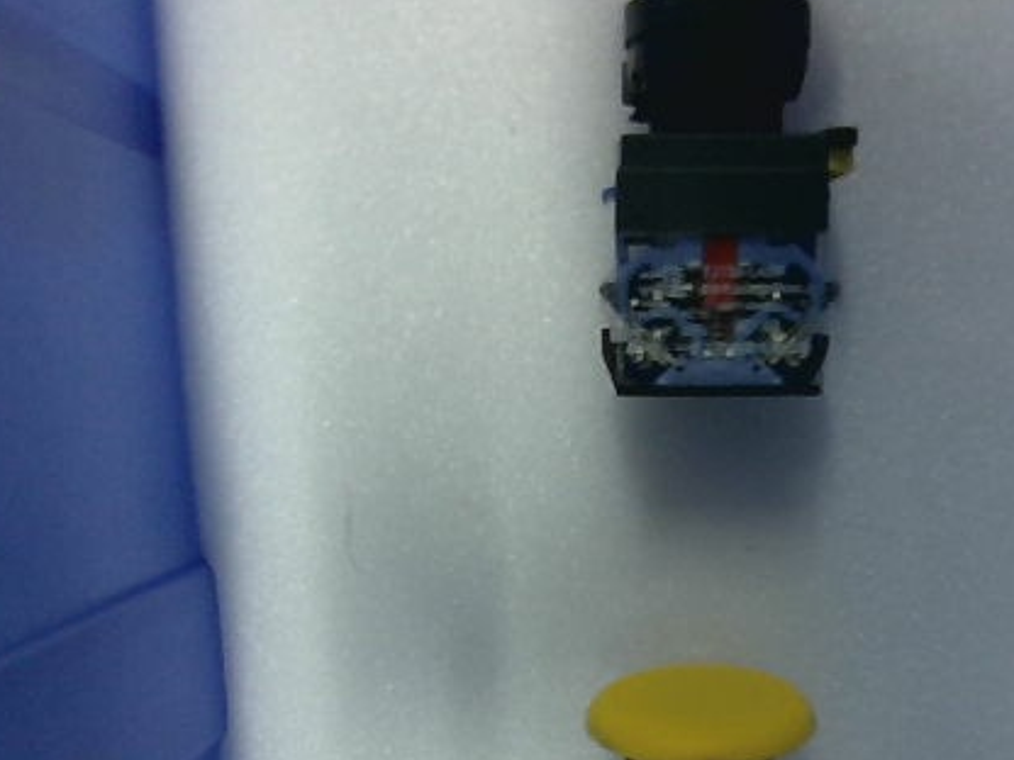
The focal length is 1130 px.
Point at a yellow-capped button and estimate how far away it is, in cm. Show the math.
Position in the image: (703, 724)
Opposite edges: (588, 724), (812, 724)
Apparent span = 812 - 588 = 224 px
Actual span ≈ 3.9 cm
Depth = focal length × actual span / apparent span = 1130 × 3.9 / 224 = 19.7 cm
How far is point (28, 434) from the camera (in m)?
0.156
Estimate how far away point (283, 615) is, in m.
0.210
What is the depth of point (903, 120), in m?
0.198
